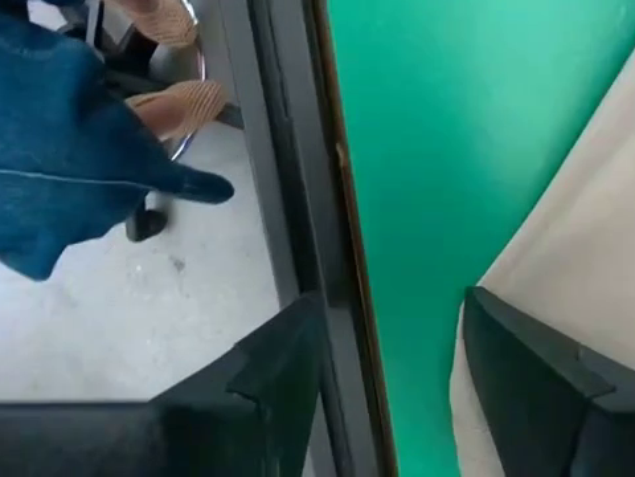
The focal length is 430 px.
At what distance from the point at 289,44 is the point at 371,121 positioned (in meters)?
0.025

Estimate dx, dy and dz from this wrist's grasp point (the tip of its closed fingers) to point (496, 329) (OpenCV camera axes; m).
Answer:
(0.016, 0.000, -0.022)

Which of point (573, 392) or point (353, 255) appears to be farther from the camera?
point (353, 255)

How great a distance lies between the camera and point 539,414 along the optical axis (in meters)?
0.070

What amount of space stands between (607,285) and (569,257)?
1.1 centimetres

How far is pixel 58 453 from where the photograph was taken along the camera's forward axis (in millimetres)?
38

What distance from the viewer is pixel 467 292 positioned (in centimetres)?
10.4

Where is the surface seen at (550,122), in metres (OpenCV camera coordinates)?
(0.053, -0.026, 0.092)

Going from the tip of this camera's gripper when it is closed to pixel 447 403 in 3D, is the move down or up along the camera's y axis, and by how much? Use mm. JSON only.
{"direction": "down", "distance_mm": 26}

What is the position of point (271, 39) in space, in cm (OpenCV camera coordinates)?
(-1.0, -4.6, 10.1)

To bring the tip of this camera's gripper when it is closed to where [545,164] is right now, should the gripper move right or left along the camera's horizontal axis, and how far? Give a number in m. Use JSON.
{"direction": "right", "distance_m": 0.031}

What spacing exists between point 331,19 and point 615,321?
97mm

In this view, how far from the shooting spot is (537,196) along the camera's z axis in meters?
0.096

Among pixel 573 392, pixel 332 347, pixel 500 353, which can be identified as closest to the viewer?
pixel 573 392

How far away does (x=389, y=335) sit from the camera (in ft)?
0.370

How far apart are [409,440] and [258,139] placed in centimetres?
9.2

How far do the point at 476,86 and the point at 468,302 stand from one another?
5.0 centimetres

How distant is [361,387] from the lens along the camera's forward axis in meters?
0.117

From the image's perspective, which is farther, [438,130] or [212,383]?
[438,130]

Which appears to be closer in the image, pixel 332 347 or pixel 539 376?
pixel 539 376

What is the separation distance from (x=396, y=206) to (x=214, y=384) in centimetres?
6.1

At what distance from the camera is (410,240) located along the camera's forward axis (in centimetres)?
10.5

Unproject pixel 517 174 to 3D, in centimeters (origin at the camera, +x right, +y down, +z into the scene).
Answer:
(4.7, -1.5, 9.6)

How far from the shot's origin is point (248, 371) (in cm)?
6.5

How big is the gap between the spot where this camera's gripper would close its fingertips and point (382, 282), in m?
0.009

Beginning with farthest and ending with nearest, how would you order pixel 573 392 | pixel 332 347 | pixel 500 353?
pixel 332 347
pixel 500 353
pixel 573 392

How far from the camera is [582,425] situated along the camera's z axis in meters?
0.058
